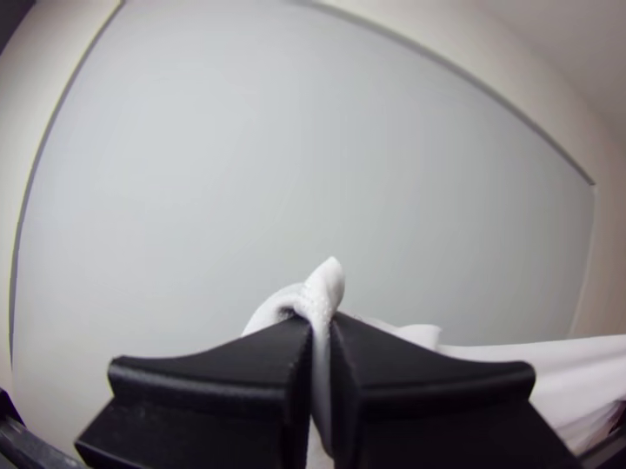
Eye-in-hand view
In this picture, how far from the camera is pixel <342, 209>? Give it in cm. Answer: 61.6
In this picture, how far from the camera is pixel <77, 147>? Give it in cm. Answer: 53.3
In this picture, how far from the camera is pixel <106, 238>? Give it in cm. Answer: 55.0
